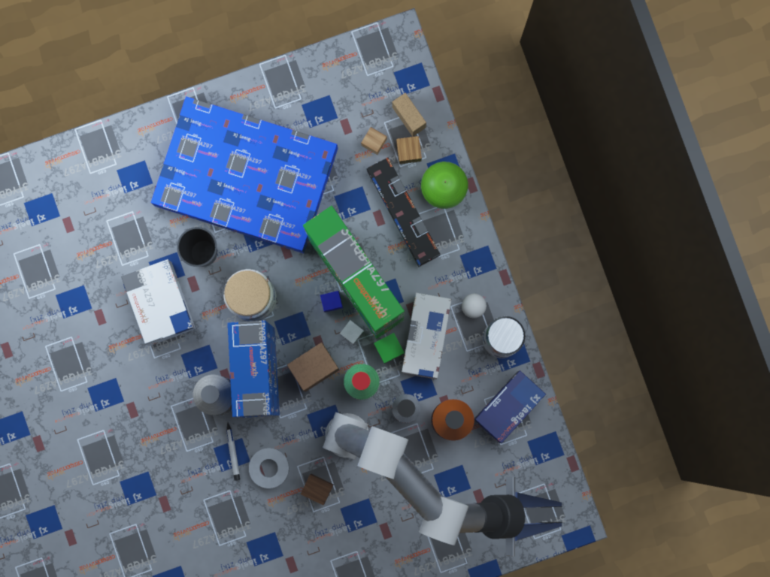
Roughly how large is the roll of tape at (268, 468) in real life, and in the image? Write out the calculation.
Actual size: about 6.8 cm
Opposite edges: (254, 482), (283, 454)
Apparent size = sqrt((283 - 254)^2 + (482 - 454)^2) = 40 px
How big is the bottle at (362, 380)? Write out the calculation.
Actual size: about 5.7 cm
Opposite edges: (349, 394), (374, 369)
Apparent size = sqrt((374 - 349)^2 + (394 - 369)^2) = 35 px
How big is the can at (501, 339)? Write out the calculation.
Actual size: about 7.2 cm
Opposite edges: (488, 352), (519, 322)
Apparent size = sqrt((519 - 488)^2 + (352 - 322)^2) = 43 px
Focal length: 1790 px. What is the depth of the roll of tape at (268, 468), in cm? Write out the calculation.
Depth = focal length * actual size / apparent size = 1790 * 6.8 / 40 = 304.3 cm
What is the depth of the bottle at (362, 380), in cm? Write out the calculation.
Depth = focal length * actual size / apparent size = 1790 * 5.7 / 35 = 291.5 cm
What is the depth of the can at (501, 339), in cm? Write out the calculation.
Depth = focal length * actual size / apparent size = 1790 * 7.2 / 43 = 299.7 cm
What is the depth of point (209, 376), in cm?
297.8
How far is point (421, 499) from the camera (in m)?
2.669
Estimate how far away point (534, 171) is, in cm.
385.5
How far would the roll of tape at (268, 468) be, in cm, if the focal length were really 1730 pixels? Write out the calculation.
Depth = focal length * actual size / apparent size = 1730 * 6.8 / 40 = 294.1 cm
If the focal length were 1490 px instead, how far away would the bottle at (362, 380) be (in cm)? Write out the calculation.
Depth = focal length * actual size / apparent size = 1490 * 5.7 / 35 = 242.7 cm
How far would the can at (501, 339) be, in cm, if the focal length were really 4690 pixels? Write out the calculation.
Depth = focal length * actual size / apparent size = 4690 * 7.2 / 43 = 785.3 cm
